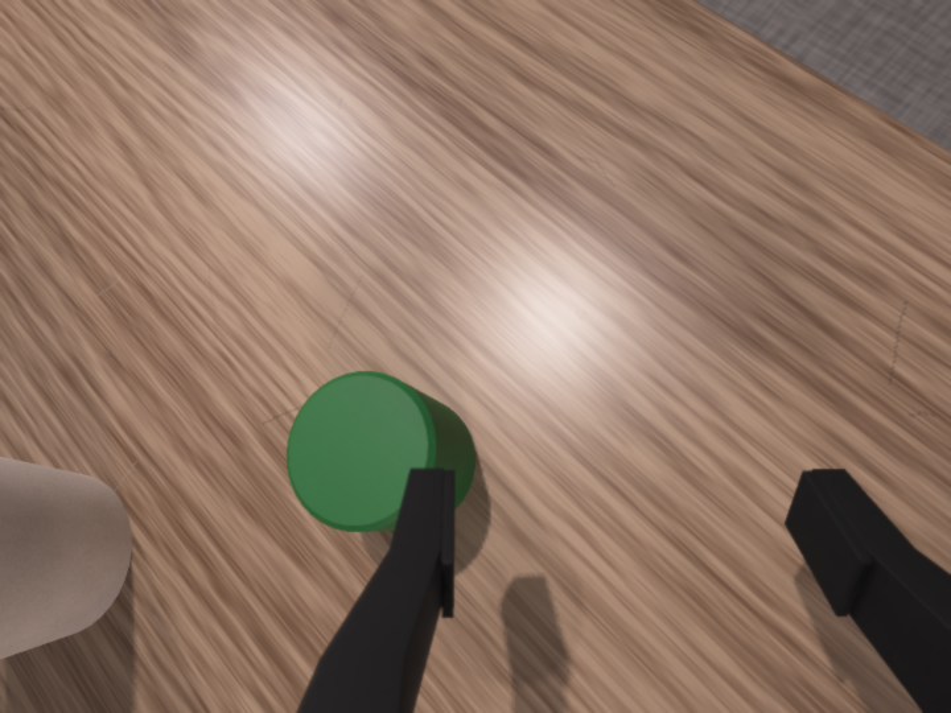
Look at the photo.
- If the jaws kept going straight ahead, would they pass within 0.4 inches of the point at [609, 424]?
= No.
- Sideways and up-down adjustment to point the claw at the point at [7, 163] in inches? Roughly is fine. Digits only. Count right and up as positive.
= [-8, 1]
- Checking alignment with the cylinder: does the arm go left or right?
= left
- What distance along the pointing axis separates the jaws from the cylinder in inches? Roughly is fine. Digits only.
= 1
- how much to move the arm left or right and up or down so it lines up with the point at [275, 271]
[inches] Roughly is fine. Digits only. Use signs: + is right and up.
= [-4, 0]
